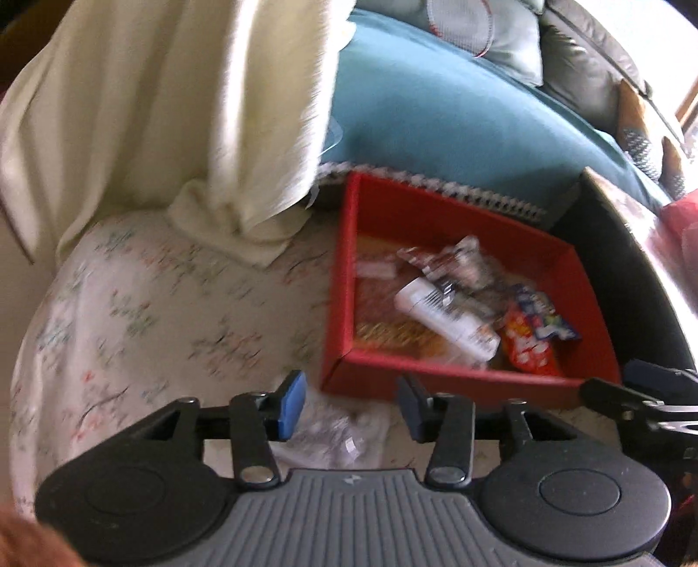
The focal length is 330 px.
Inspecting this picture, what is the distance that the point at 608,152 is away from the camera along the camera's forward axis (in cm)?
45.2

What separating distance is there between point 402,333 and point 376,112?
0.612 ft

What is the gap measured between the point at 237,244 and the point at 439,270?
0.588ft

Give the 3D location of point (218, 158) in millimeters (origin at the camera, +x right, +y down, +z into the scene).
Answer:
(-95, -103, 204)

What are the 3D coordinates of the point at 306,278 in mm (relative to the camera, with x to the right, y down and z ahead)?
(-40, -21, 284)

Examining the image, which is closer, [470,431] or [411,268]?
[470,431]

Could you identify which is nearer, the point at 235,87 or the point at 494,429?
the point at 494,429

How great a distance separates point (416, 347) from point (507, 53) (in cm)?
89.2

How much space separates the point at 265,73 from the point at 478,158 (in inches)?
8.61

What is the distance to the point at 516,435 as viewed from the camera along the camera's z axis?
0.235 feet

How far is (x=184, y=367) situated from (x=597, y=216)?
47.2 centimetres

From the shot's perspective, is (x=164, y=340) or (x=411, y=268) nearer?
(x=164, y=340)

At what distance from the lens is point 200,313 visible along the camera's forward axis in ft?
0.775

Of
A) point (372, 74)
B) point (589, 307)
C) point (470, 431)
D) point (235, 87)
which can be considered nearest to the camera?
point (470, 431)

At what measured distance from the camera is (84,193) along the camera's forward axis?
22.3 centimetres

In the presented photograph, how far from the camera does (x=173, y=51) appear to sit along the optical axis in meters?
0.153

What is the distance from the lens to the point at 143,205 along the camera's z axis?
0.273m

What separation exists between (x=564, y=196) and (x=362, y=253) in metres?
0.300

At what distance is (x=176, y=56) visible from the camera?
157mm

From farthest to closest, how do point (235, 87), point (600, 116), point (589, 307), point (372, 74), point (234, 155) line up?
point (600, 116) → point (589, 307) → point (372, 74) → point (234, 155) → point (235, 87)

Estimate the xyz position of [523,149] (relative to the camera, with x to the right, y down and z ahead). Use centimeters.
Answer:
(19.3, -17.0, 29.7)

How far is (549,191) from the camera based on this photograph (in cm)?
34.8

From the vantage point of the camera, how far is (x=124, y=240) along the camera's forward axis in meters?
0.246
